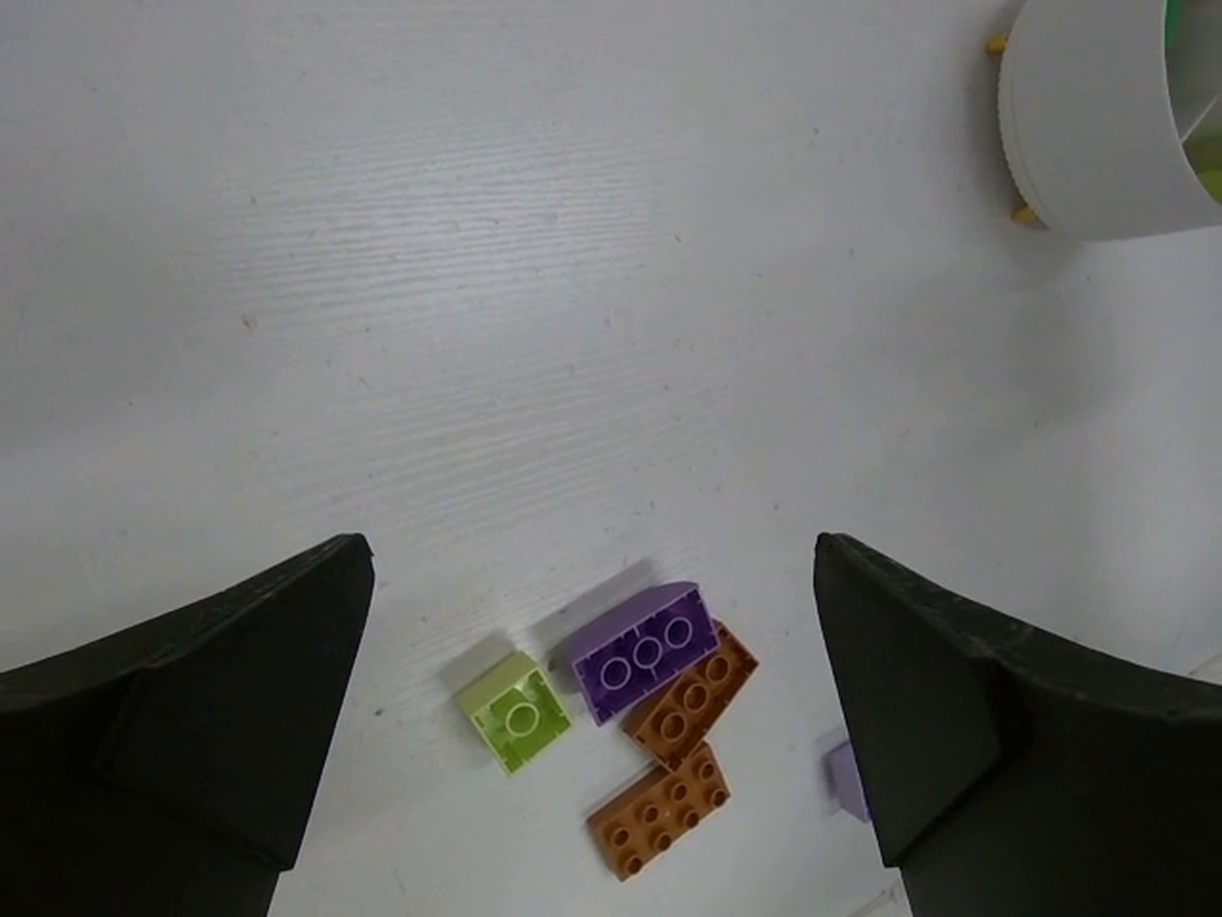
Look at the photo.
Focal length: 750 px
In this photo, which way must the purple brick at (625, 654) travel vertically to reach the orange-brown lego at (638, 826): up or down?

Down.

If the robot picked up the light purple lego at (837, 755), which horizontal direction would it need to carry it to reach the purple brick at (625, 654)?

Left.

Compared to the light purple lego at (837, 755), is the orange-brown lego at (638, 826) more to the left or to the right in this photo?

Left.

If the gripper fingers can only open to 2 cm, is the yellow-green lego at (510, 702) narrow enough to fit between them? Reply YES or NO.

NO.

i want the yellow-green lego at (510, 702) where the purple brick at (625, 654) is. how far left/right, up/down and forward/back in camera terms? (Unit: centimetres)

4.4 cm right, 1.3 cm up and 2.2 cm forward.

